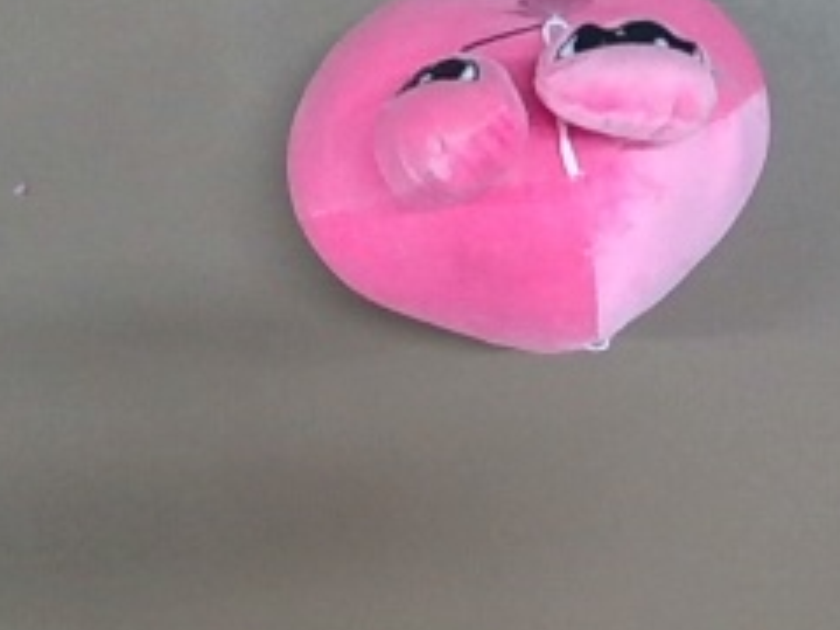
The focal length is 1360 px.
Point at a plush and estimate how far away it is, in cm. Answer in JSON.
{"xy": [530, 145], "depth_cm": 44.8}
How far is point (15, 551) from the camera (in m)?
0.64
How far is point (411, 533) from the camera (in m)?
0.63
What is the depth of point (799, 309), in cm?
61.3
